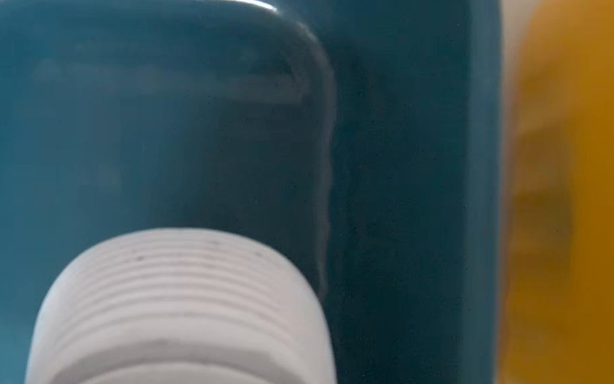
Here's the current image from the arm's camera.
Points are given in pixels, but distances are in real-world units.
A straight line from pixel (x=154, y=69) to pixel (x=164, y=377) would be 0.103 meters long.
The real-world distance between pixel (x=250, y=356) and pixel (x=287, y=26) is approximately 0.105 meters.
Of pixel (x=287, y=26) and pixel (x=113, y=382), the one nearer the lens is pixel (x=113, y=382).
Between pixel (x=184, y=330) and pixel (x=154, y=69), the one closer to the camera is pixel (x=184, y=330).
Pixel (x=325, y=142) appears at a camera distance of 0.147 meters.
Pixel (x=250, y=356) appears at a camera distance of 0.069 meters.
